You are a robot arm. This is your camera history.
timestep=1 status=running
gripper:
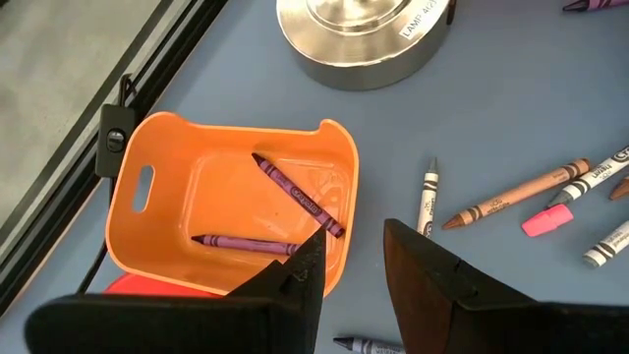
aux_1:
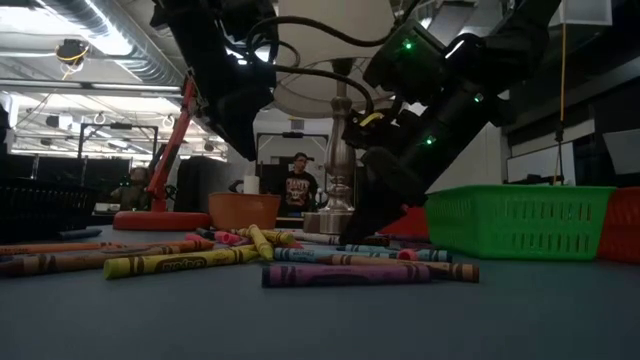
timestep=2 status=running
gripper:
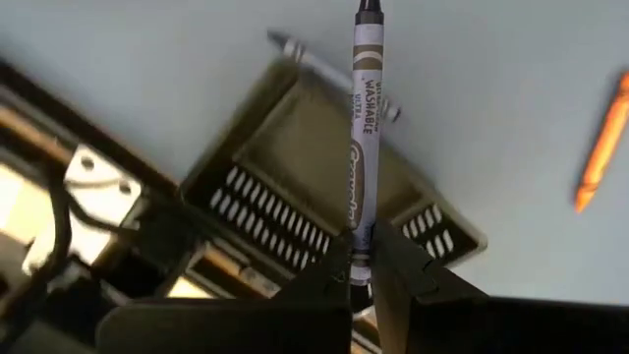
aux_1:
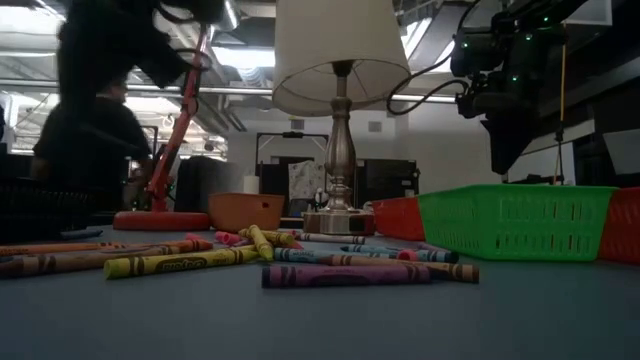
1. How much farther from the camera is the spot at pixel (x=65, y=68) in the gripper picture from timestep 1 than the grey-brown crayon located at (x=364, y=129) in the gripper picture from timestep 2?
153cm
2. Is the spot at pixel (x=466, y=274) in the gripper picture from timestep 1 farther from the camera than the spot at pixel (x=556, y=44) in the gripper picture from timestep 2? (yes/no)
no
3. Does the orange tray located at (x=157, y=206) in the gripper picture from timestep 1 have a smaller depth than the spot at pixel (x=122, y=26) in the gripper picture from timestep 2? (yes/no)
no
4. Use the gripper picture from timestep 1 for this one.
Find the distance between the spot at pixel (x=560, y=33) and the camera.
approx. 21cm
